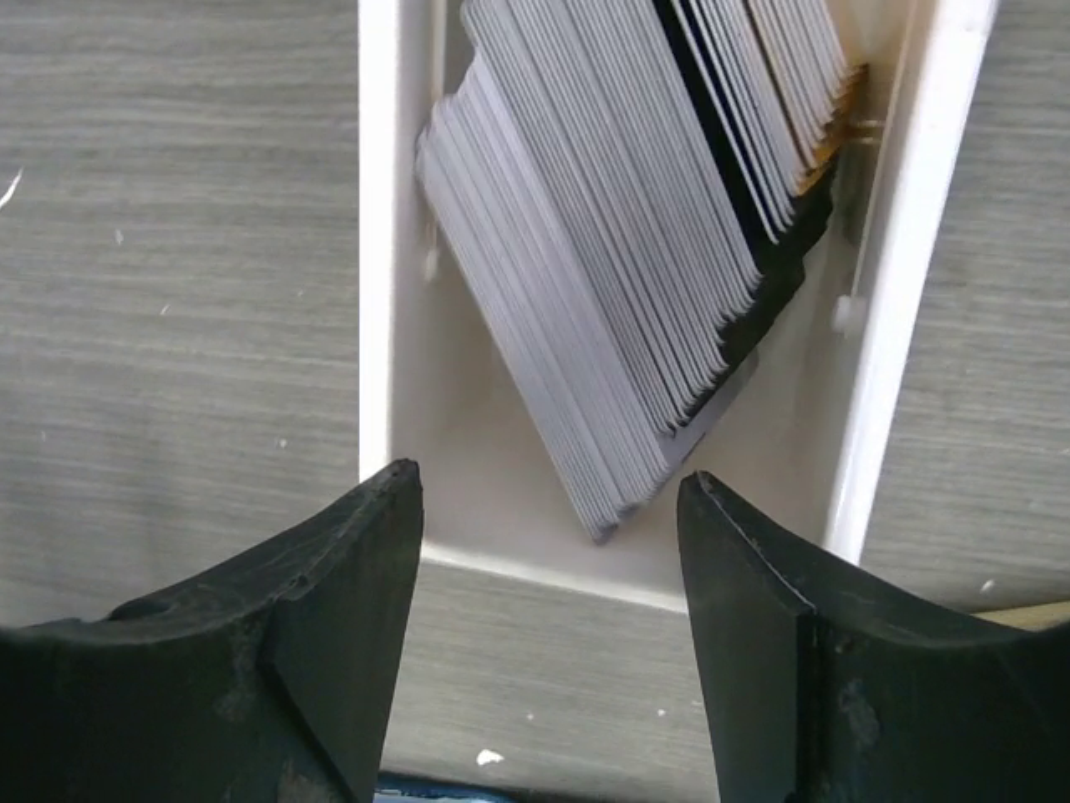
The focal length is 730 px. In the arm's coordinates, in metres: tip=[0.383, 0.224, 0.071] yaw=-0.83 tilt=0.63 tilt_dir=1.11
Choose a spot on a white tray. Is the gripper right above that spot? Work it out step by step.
White tray: at (796, 442)
Going straight down, the gripper lands at: (602, 409)
Gap right in the picture ≈ 0.052 m
Gap up in the picture ≈ -0.004 m
Picture right, in the arm's axes = (cos(yaw), sin(yaw)) = (cos(-0.83), sin(-0.83)) = (0.675, -0.738)
Picture up, in the arm's axes = (-sin(yaw), cos(yaw)) = (0.738, 0.675)
Move = gap right × picture right + gap up × picture up = 0.052 × (0.675, -0.738) + (-0.004) × (0.738, 0.675) = (0.032, -0.041) m
New position = tip + move = (0.383, 0.224) + (0.032, -0.041) = (0.415, 0.183) m
Distance to move = √(0.032² + (-0.041)²) = 0.052 m
Lined up (within 0.02 m)? 0.052 ≥ 0.02, so no
